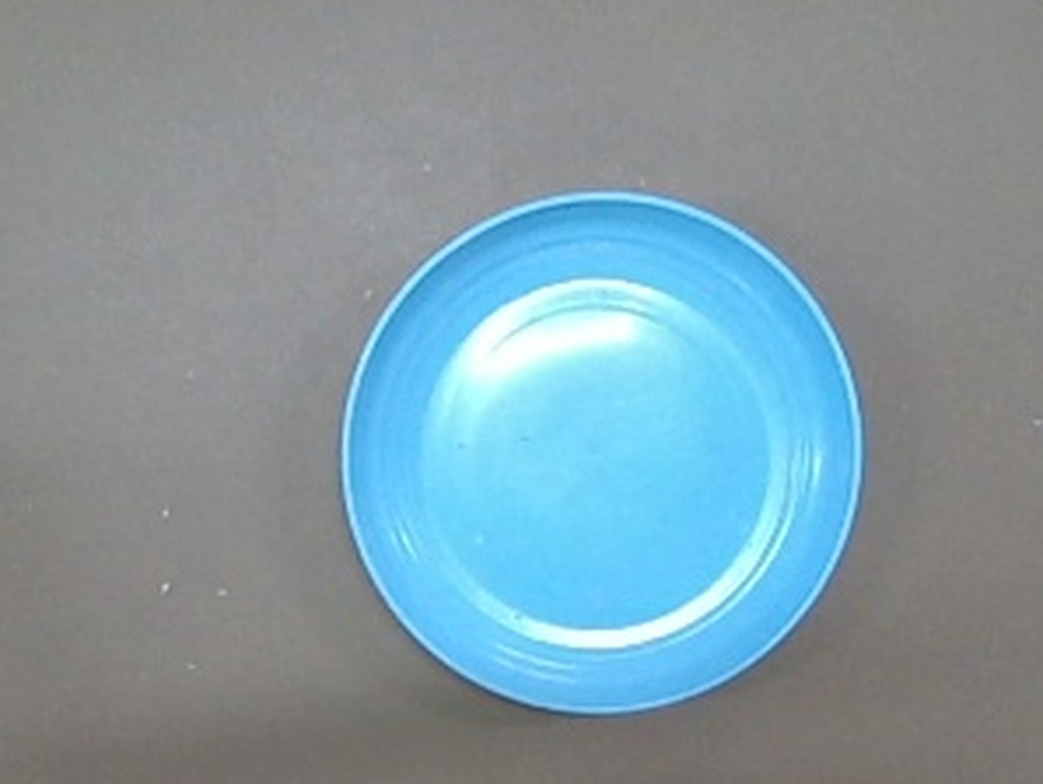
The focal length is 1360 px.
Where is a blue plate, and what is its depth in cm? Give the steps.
Position in the image: (607, 446)
Opposite edges: (344, 453), (862, 453)
Apparent size = 862 - 344 = 518 px
Physical size ~ 19.9 cm
Distance from the camera = focal length * physical size / apparent size = 1360 * 19.9 / 518 = 52.2 cm
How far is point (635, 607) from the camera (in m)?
0.540
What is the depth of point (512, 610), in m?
0.540
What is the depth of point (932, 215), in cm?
53.0
